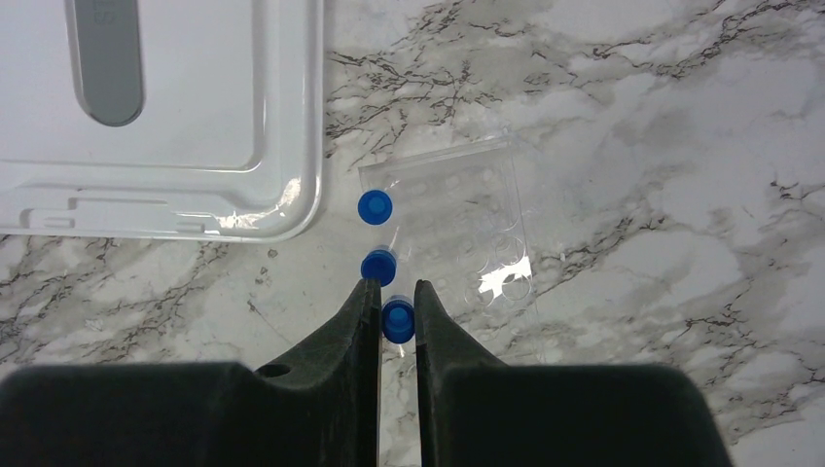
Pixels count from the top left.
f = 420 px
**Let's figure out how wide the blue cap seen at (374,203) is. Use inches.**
0.5 inches.

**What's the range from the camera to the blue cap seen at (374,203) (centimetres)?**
14.9 centimetres.

